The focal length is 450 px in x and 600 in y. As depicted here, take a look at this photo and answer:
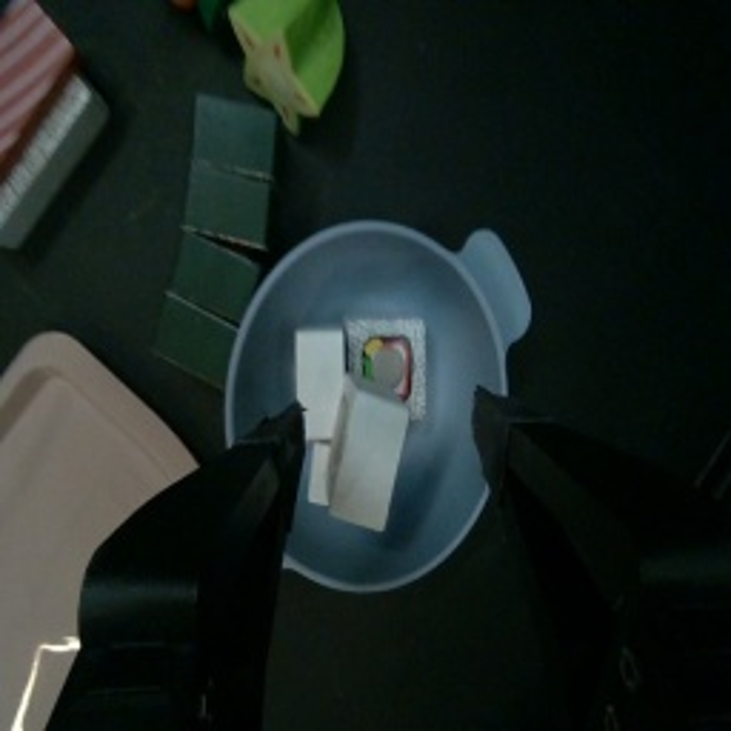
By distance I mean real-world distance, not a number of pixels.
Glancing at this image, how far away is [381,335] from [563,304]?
0.348 ft

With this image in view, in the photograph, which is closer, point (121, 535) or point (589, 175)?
point (121, 535)

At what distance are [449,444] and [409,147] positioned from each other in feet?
0.384

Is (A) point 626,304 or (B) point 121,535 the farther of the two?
(A) point 626,304

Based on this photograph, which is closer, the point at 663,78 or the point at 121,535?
the point at 121,535

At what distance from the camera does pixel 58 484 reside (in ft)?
0.758

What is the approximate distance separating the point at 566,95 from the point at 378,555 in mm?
206

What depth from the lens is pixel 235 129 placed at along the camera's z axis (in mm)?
189

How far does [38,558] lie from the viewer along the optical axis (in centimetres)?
23.3

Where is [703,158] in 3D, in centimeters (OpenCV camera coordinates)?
(18.6, -8.5, 24.5)

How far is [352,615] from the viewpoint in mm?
249

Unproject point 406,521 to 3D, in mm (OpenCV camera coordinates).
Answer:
(20, 60, 229)

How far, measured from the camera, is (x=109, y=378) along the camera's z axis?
8.59 inches

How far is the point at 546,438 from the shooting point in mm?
107

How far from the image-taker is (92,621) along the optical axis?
0.069 m

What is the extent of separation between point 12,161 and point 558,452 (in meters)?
0.234

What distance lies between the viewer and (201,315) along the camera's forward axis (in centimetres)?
19.4

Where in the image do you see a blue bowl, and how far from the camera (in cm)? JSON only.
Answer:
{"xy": [449, 355], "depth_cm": 22.8}
